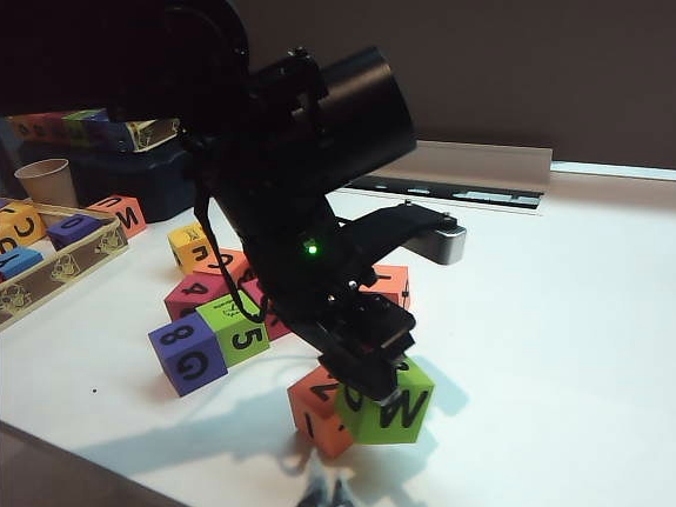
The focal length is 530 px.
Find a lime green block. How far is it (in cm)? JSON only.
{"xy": [396, 422], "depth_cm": 38.4}
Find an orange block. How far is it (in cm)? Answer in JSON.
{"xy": [313, 394], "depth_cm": 43.3}
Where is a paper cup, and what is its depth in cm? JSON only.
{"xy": [46, 181], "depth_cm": 81.7}
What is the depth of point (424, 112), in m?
0.897
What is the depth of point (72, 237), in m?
0.725
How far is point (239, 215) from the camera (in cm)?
29.3
